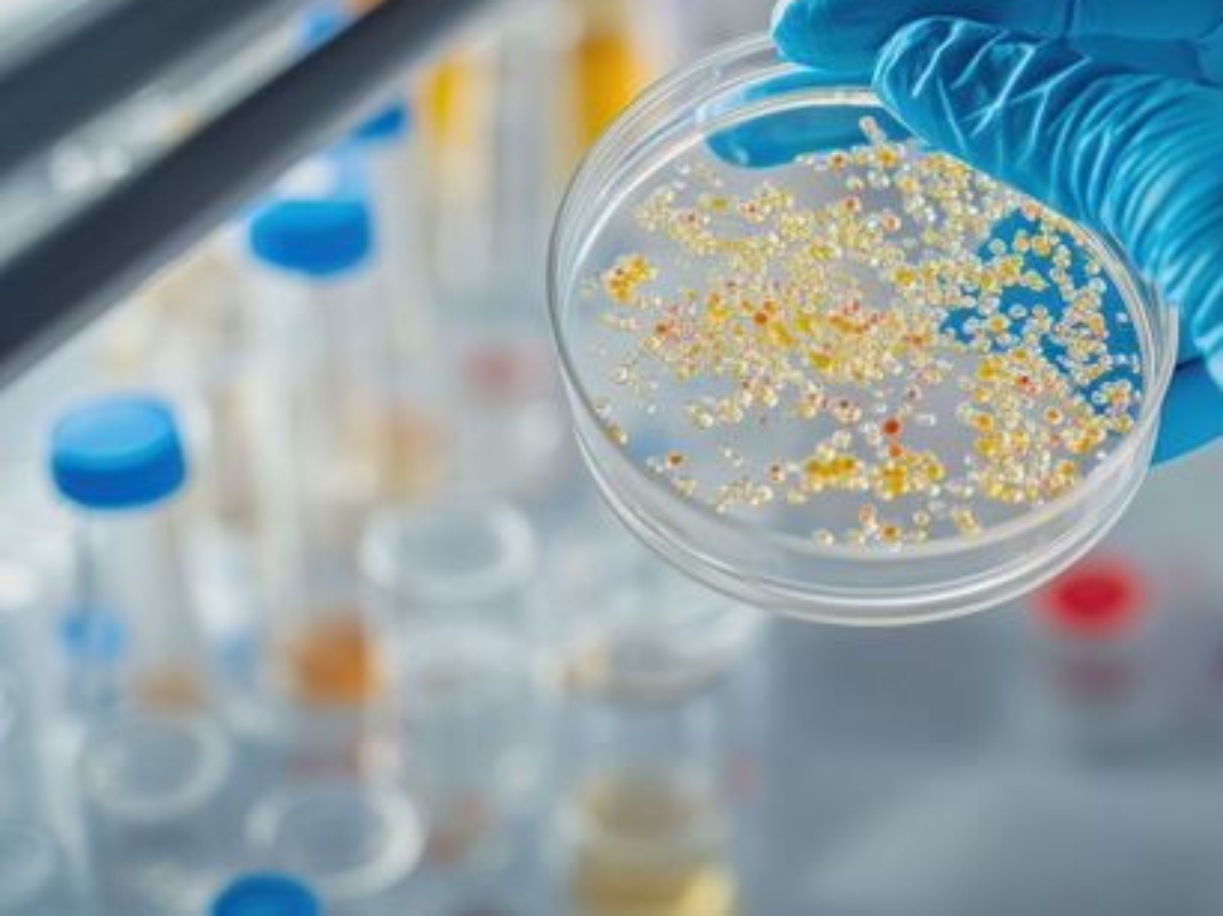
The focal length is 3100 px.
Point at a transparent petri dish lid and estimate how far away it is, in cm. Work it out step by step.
Location: (842, 353)
Edges: (568, 192), (1117, 514)
Apparent size = √((1117 - 568)² + (514 - 192)²) = 636 px
True size ≈ 9.4 cm
Depth = focal length × true size / apparent size = 3100 × 9.4 / 636 = 45.8 cm
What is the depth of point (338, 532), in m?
0.57
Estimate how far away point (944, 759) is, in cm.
59.5
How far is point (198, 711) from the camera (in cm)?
54.3
